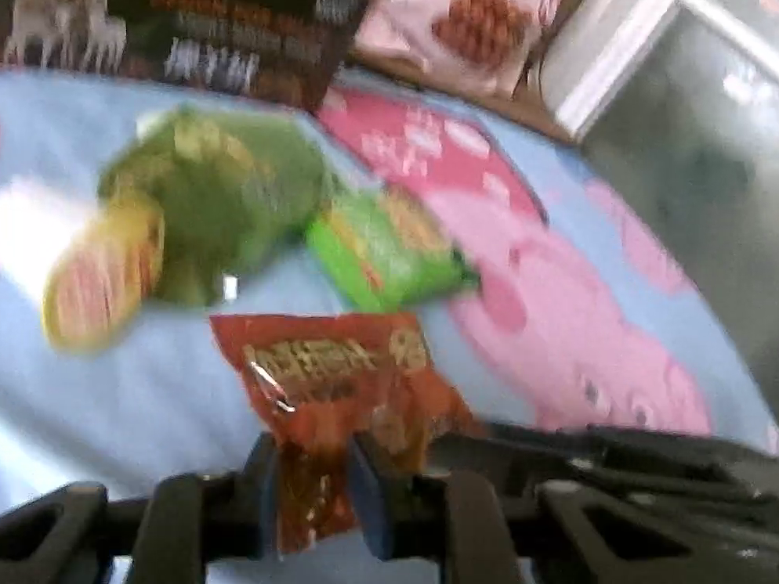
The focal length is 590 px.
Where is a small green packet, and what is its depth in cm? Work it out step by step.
Pixel: (387, 250)
Edges: (336, 193), (425, 301)
Span in pixels = √((425 - 336)² + (301 - 193)²) = 140 px
Real span ≈ 5.7 cm
Depth = focal length · real span / span in pixels = 590 · 5.7 / 140 = 24.0 cm
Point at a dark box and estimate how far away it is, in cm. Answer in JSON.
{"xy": [160, 9], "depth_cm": 23.5}
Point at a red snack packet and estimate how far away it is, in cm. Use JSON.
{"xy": [340, 392], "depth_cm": 15.5}
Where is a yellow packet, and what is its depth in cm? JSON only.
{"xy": [106, 275], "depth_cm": 14.5}
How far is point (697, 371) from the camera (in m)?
0.347
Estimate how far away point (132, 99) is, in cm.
24.8
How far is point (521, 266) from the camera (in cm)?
30.7
